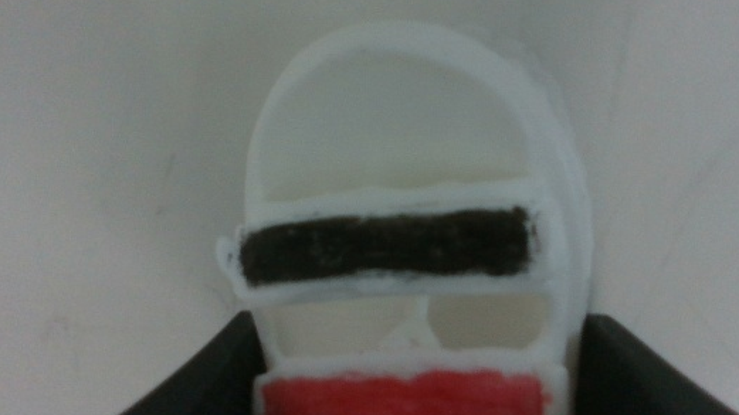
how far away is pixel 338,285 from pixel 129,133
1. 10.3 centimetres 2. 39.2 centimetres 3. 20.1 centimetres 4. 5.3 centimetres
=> 4. 5.3 centimetres
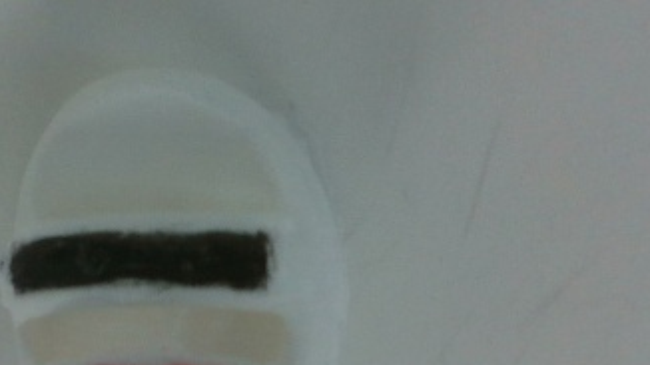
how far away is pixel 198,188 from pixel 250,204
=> 0.8 centimetres
